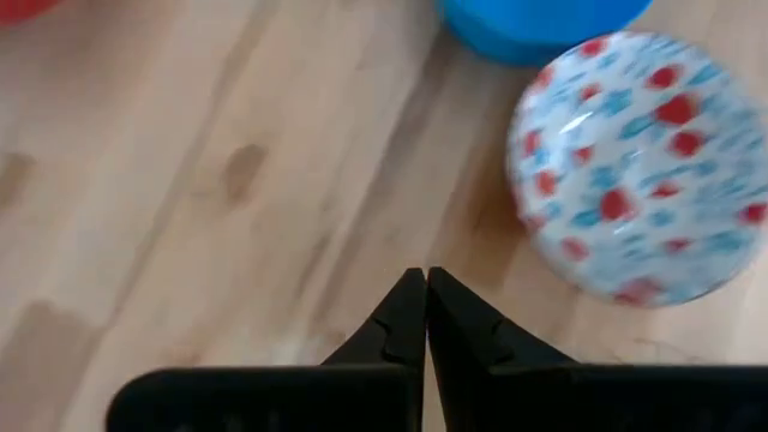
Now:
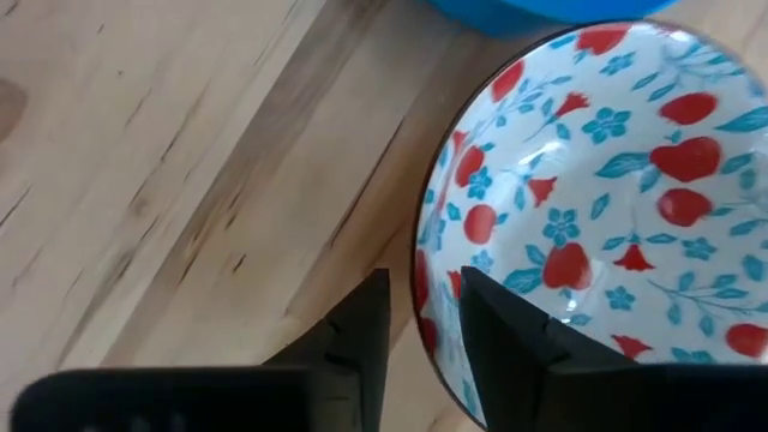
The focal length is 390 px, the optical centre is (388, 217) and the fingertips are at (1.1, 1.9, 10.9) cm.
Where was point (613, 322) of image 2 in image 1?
[660, 233]
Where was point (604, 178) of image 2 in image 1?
[626, 137]
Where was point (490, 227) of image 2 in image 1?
[555, 184]
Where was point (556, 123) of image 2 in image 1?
[583, 106]
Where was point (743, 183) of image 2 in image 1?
[715, 115]
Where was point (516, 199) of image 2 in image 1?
[570, 163]
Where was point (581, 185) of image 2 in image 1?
[612, 146]
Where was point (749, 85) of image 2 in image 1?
[696, 53]
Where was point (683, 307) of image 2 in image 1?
[705, 209]
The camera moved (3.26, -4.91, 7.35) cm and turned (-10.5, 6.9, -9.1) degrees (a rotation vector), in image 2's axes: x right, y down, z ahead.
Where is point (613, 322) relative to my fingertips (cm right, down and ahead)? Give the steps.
In image 1: (660, 233)
Lens distortion: small
With the camera's turn undone = (660, 233) rotated by (10.5, -6.9, 9.1) degrees = (595, 199)
Shift in y = 199 - 322 = -123 px
Pixels from centre = 199 - 217 = -18 px
Depth = (focal length × move down - pixels from centre × move ahead) / shift = (390 × (-4.91) - (-18) × 7.35) / (-123) = (-1914.9 - (-132.3)) / (-123) = -1782.6 / (-123) = 14.5 cm
Right of the camera ≈ 8.5 cm
Down from the camera ≈ 4.0 cm
Offset = (right, down, depth) - fingertips = (8.5, 4.0, 14.5) - (1.1, 1.9, 10.9) = (7.4, 2.1, 3.6) cm
Would closing now pinch that exact spot? no
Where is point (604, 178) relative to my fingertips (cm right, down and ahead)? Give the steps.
In image 1: (626, 137)
Lens distortion: small
With the camera's turn undone = (626, 137) rotated by (10.5, -6.9, 9.1) degrees = (589, 102)
Shift in y = 102 - 178 = -76 px
Pixels from centre = 102 - 217 = -115 px
Depth = (focal length × move down - pixels from centre × move ahead) / shift = (390 × (-4.91) - (-115) × 7.35) / (-76) = (-1914.9 - (-845.25)) / (-76) = -1069.65 / (-76) = 14.1 cm
Right of the camera = (x - centre x) × depth / focal length = (604 - 388) × 14.1 / 390 = 7.8 cm
Down from the camera = (y - centre y) × depth / focal length = (178 - 217) × 14.1 / 390 = -1.4 cm
Offset = (right, down, depth) - fingertips = (7.8, -1.4, 14.1) - (1.1, 1.9, 10.9) = (6.7, -3.3, 3.2) cm
Would closing now pinch that exact spot? no
